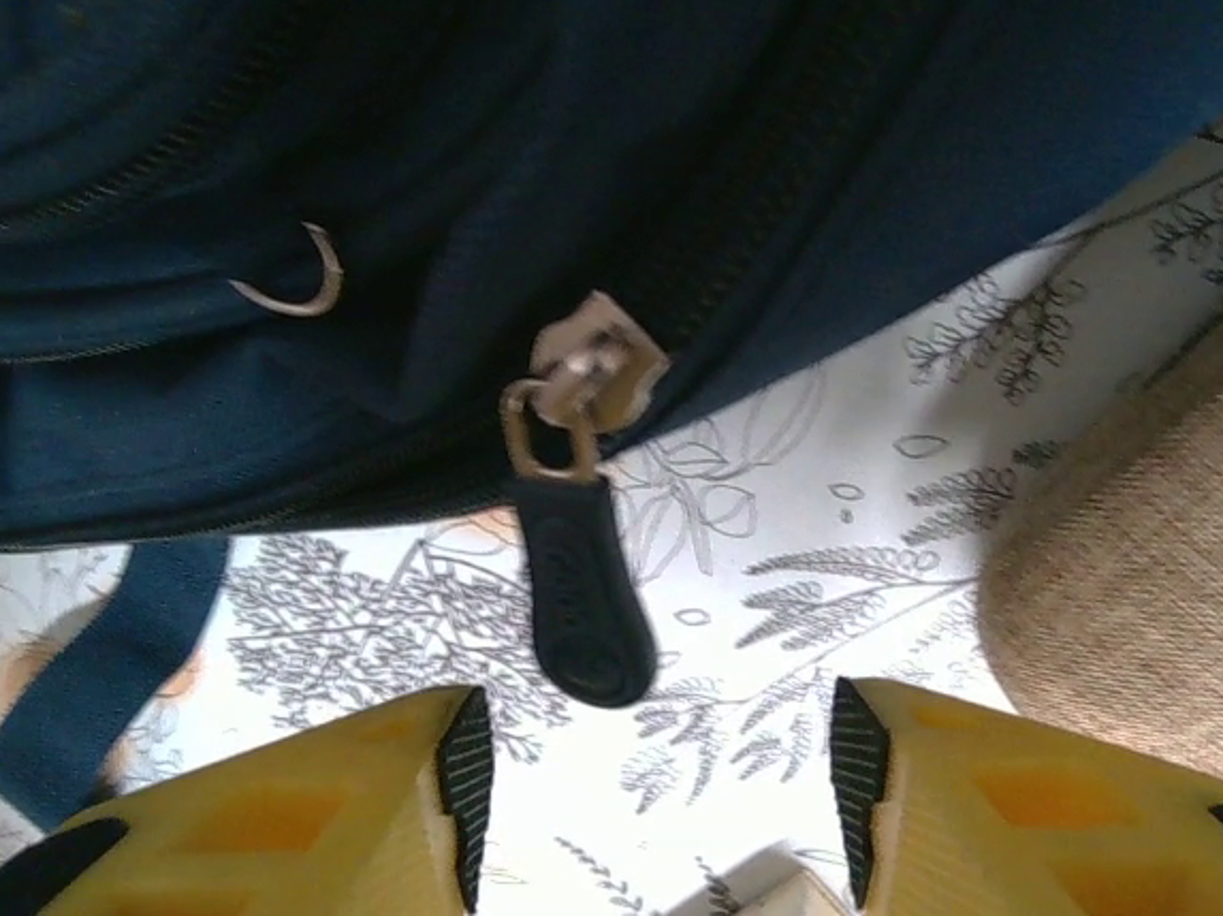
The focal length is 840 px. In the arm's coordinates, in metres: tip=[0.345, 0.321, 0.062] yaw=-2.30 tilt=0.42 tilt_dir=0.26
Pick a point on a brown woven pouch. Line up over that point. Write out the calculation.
Brown woven pouch: pixel (1153, 605)
Spot straight below the gripper: (755, 565)
Offset right in the picture ≈ 0.051 m
Offset up in the picture ≈ 0.013 m (measured in the arm's xy plane; from this camera angle, the point appears below the landing spot)
Picture right, in the arm's axes = (cos(yaw), sin(yaw)) = (cos(-2.30), sin(-2.30)) = (-0.666, -0.746)
Picture up, in the arm's axes = (-sin(yaw), cos(yaw)) = (0.746, -0.666)
Move = offset right × picture right + offset up × picture up = 0.051 × (-0.666, -0.746) + 0.013 × (0.746, -0.666) = (-0.024, -0.047) m
Target = tip + move = (0.345, 0.321) + (-0.024, -0.047) = (0.321, 0.274) m
Length of the move = √((-0.024)² + (-0.047)²) = 0.053 m
Lined up already (within 0.02 m)? 0.053 ≥ 0.02, so no
